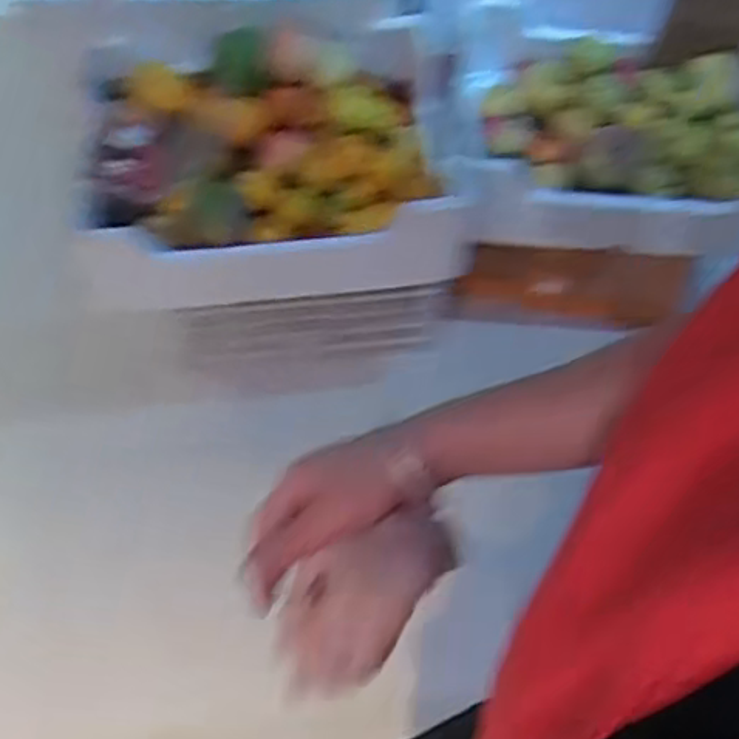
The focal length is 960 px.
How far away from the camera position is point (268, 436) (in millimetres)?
1632

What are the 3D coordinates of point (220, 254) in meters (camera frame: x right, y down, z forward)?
(-0.205, -0.158, 1.332)

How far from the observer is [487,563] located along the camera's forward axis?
133.3cm

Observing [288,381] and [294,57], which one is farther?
[288,381]

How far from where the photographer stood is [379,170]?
53.50 inches

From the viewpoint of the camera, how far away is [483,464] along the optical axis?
0.53 metres

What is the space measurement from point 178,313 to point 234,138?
276 mm

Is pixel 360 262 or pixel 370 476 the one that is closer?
pixel 370 476

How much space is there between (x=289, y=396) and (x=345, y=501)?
3.719ft

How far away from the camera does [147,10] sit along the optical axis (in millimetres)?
1436

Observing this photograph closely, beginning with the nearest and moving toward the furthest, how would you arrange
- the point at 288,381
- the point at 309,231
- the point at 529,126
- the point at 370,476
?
the point at 370,476 < the point at 309,231 < the point at 529,126 < the point at 288,381

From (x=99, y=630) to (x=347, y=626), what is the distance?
1.20 meters

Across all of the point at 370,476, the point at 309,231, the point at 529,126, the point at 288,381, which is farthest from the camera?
the point at 288,381

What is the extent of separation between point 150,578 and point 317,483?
1188 mm

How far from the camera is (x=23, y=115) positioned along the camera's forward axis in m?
1.72

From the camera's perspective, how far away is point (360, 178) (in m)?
1.36

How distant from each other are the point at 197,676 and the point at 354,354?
59.1cm

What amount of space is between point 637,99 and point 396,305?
485mm

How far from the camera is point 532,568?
1330 millimetres

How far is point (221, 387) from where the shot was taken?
1614 millimetres

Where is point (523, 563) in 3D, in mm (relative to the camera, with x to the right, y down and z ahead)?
(215, 271, 1333)

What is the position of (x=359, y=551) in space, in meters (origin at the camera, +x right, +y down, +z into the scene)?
(-0.005, 0.098, 0.517)

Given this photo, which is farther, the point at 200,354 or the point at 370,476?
the point at 200,354
